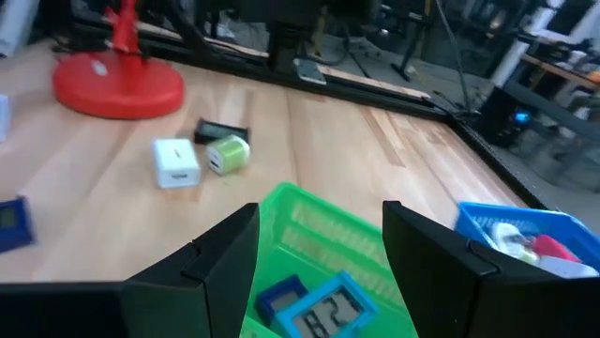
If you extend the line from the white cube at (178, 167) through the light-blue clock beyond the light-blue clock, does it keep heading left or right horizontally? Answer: Right.
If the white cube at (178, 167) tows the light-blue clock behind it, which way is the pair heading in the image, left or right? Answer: Left.
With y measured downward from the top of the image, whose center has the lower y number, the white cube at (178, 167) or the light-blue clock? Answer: The white cube.
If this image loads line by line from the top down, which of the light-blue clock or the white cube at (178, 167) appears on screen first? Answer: The white cube.
